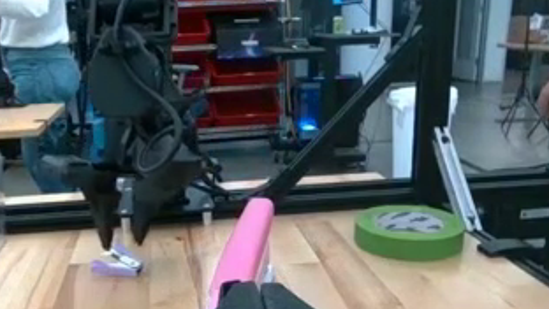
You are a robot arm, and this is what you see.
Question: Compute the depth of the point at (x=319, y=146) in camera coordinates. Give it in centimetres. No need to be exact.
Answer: 77 centimetres

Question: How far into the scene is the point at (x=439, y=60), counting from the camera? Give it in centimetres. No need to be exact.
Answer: 78 centimetres

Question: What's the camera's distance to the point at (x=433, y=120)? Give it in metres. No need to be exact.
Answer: 0.80 metres

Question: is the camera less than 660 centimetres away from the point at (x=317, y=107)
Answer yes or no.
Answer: Yes

